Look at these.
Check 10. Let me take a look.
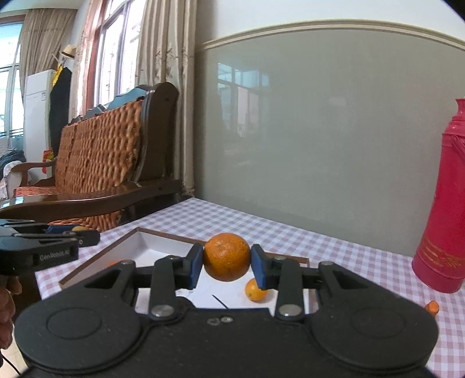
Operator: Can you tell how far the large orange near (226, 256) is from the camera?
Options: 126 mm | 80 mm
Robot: 126 mm
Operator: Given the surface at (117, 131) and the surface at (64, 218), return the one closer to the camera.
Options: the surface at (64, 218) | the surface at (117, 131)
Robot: the surface at (64, 218)
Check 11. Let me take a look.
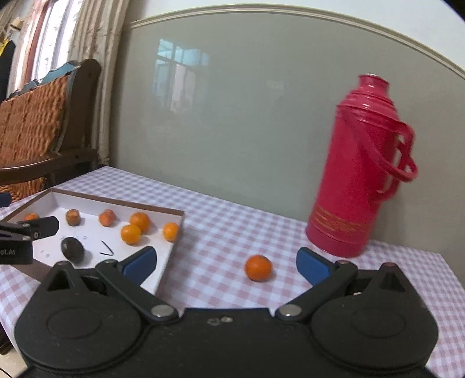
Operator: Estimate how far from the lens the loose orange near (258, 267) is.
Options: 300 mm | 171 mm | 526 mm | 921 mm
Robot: 300 mm
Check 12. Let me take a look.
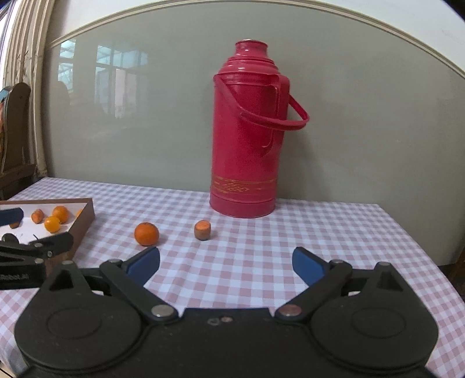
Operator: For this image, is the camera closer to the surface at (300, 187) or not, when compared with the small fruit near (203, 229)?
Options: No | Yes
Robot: No
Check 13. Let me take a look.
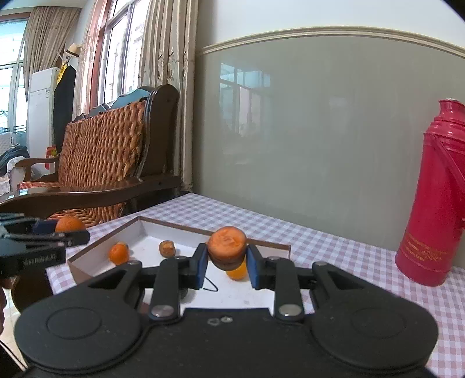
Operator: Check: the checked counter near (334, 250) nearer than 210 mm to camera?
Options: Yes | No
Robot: No
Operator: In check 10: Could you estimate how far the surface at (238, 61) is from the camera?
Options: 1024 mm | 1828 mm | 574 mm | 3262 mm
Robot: 574 mm
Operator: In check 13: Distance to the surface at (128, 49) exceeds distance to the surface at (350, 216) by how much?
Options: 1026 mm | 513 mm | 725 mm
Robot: 725 mm
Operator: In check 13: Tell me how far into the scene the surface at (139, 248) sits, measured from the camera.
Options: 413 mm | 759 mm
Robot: 413 mm
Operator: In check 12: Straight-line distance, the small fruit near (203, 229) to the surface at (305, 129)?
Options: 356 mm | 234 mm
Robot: 356 mm
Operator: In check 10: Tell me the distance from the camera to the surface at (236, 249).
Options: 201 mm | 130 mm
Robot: 130 mm
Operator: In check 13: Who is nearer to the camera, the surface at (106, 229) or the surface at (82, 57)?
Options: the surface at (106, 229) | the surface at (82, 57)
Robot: the surface at (106, 229)
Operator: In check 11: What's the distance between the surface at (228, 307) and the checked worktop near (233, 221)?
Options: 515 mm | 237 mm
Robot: 237 mm
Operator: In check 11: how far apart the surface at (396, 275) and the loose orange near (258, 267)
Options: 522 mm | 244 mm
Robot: 244 mm
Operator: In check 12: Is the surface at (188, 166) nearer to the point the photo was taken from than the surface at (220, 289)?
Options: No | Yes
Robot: No
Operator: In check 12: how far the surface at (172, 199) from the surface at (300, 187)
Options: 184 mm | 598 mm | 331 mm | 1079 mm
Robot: 331 mm
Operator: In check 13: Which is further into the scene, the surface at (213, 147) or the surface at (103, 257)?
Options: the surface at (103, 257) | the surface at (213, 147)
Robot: the surface at (213, 147)
